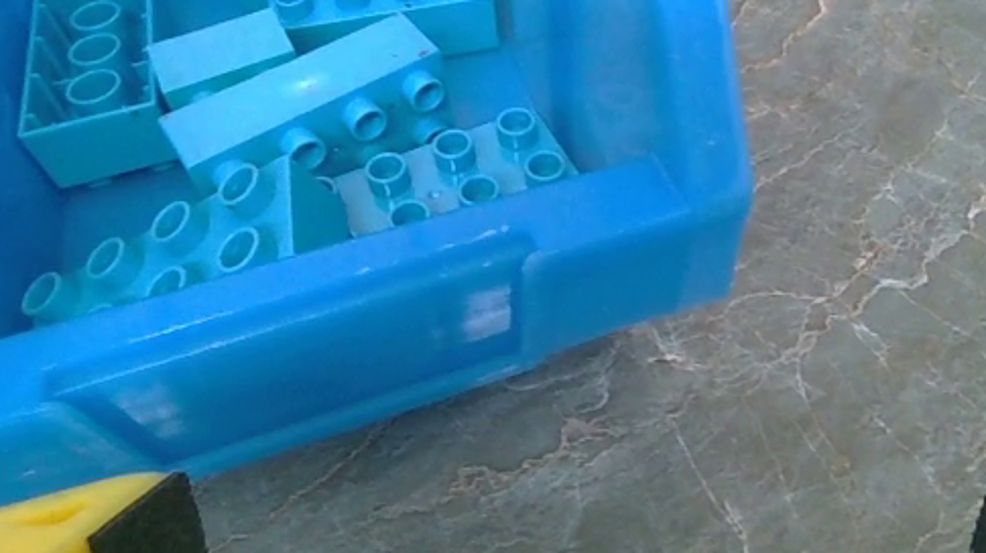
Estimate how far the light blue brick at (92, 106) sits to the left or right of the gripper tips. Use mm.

122mm to the left

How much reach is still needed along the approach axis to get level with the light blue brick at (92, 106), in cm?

11.8cm

